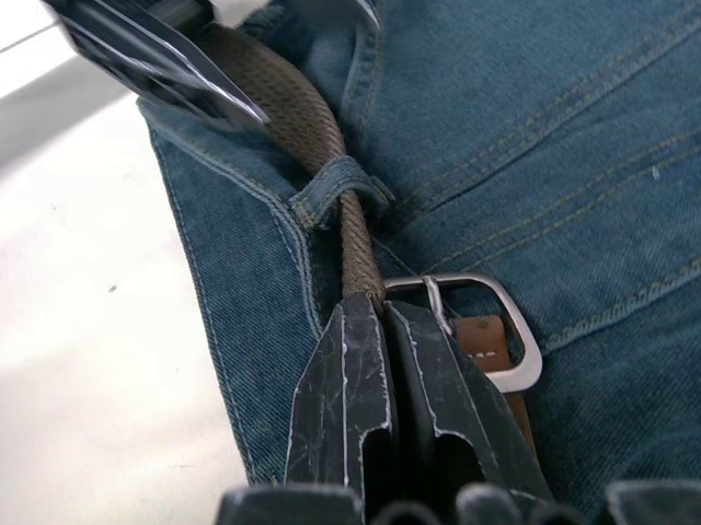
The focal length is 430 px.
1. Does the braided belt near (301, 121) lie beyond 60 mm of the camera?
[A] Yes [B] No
[A] Yes
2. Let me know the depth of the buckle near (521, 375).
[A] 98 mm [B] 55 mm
[A] 98 mm
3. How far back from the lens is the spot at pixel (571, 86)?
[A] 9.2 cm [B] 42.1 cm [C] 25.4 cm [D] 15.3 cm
[D] 15.3 cm
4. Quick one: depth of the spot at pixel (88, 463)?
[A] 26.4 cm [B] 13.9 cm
[B] 13.9 cm
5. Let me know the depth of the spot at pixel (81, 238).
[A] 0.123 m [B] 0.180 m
[B] 0.180 m
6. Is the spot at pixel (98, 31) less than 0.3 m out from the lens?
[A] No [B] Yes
[B] Yes
